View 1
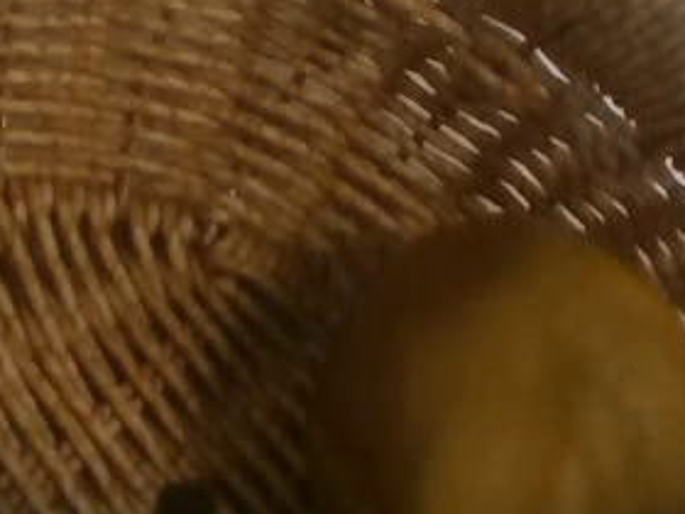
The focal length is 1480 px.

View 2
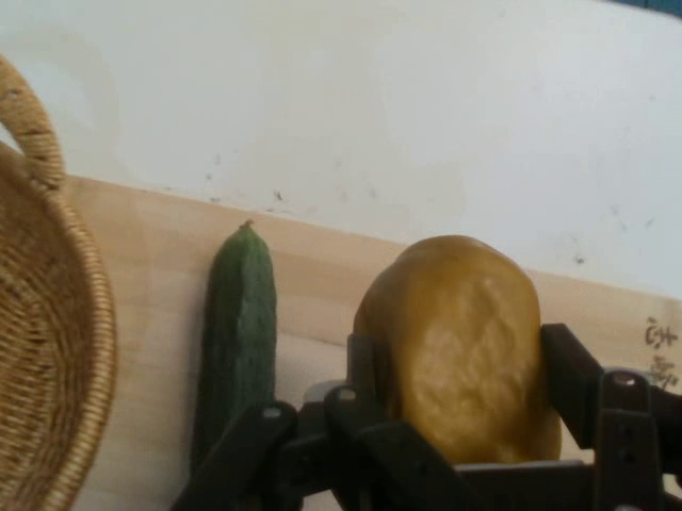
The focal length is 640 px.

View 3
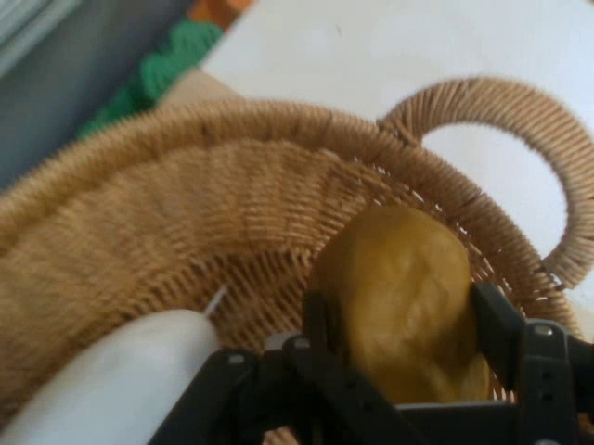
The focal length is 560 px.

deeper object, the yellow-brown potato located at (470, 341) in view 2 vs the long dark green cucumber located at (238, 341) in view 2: long dark green cucumber
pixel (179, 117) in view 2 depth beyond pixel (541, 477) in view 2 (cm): 31.1
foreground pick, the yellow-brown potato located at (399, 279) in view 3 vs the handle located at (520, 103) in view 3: yellow-brown potato
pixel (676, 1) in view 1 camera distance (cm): 21.3
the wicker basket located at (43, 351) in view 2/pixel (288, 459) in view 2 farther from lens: wicker basket located at (43, 351) in view 2
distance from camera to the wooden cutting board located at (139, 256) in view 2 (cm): 36.4
